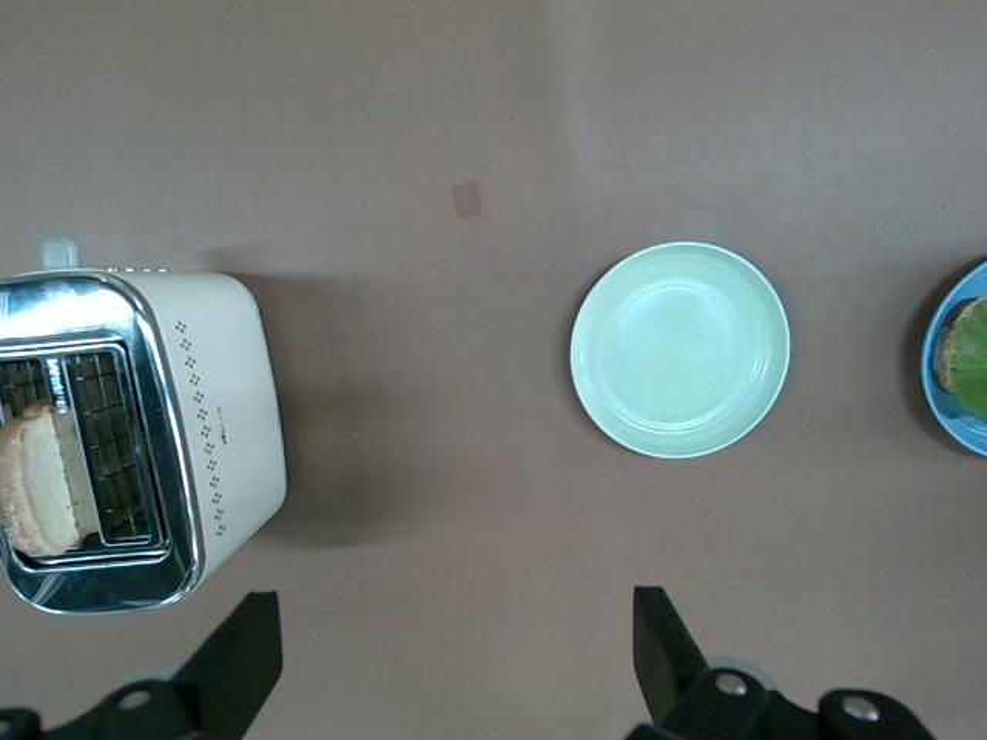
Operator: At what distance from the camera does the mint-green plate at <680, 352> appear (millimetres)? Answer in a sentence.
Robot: In camera coordinates, the mint-green plate at <680, 352> has a depth of 559 mm.
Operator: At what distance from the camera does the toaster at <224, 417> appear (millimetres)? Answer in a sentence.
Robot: In camera coordinates, the toaster at <224, 417> has a depth of 472 mm.
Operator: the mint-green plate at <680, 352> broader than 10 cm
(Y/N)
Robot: Y
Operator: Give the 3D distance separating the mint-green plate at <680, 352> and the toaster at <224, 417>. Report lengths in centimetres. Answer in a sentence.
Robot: From the mint-green plate at <680, 352> to the toaster at <224, 417> it is 40.1 cm.
